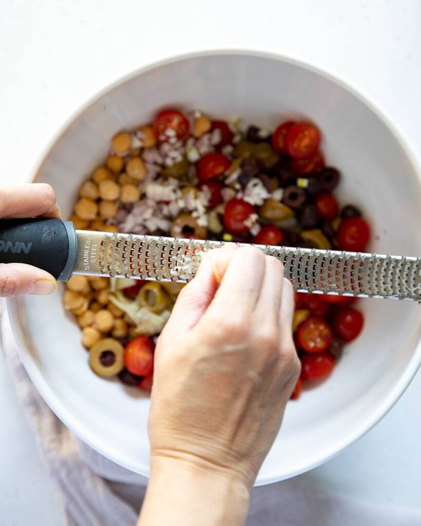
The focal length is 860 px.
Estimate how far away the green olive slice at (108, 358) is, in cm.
62.1
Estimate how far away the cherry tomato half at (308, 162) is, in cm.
63.8
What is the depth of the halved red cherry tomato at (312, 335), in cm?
63.7
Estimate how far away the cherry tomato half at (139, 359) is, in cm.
62.2
